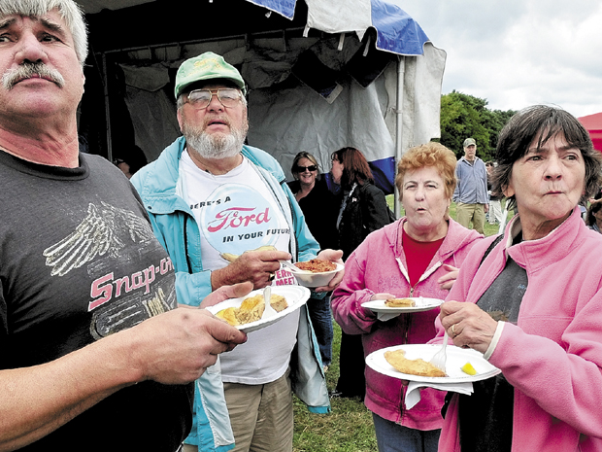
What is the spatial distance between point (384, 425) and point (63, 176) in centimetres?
213

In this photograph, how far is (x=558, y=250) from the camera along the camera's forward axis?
5.53 feet

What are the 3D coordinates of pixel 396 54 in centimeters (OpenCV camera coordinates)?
(111, -200, 543)

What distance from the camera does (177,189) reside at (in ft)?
8.07

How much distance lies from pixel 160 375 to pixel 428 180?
7.36 feet

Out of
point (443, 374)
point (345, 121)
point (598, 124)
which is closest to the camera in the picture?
point (443, 374)

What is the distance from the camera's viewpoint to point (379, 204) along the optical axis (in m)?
5.19

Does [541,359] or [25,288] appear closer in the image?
[25,288]

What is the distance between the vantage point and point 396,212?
18.8ft

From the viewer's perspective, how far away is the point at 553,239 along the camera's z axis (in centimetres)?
170

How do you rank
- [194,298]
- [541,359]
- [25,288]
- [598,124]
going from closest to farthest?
[25,288] < [541,359] < [194,298] < [598,124]

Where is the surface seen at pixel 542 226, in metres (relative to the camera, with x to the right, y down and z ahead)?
(0.95, 0.00, 1.85)

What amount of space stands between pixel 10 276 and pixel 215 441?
149cm

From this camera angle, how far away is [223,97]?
2.71 metres

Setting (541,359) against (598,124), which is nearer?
(541,359)

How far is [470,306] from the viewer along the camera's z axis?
1.56 m

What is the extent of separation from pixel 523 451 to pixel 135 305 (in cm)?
136

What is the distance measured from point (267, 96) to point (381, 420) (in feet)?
16.1

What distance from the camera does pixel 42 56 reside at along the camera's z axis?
4.40 ft

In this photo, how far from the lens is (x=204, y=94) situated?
2.68m

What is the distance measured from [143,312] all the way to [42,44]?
87 centimetres

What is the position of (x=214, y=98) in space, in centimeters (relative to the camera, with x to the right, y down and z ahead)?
(-51, -74, 269)

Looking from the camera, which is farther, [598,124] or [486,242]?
[598,124]
